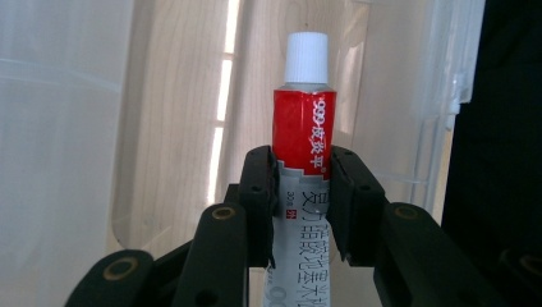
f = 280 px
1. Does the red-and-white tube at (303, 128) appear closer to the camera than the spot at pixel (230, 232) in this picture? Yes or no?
no
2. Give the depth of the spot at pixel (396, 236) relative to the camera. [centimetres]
That's 6.5 cm.
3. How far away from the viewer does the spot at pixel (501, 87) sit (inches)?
That's 8.3 in.
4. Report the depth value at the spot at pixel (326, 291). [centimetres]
The spot at pixel (326, 291) sits about 10.2 cm away.
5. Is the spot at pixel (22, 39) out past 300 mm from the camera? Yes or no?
no
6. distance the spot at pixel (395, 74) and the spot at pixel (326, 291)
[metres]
Around 0.169 m.
